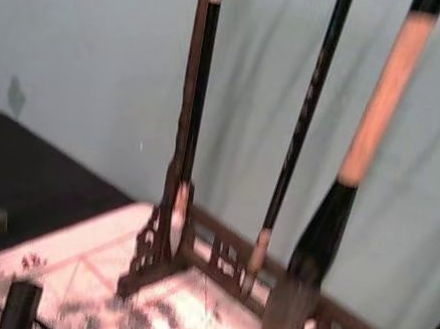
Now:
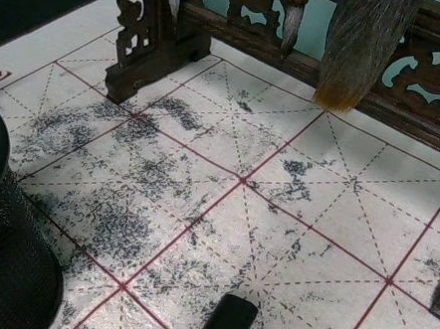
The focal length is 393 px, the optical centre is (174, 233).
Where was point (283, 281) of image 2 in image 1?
out of view
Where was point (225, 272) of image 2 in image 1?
out of view
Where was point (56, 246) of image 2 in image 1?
out of view
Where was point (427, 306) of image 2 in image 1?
out of view
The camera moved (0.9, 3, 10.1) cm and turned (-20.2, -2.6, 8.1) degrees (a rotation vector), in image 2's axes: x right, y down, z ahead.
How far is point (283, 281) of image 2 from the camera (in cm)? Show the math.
In image 1: out of view, so can't triangulate
Depth by eye ≈ 20.6 cm
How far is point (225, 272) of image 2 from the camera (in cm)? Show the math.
In image 1: out of view, so can't triangulate
Depth by eye ≈ 20.9 cm
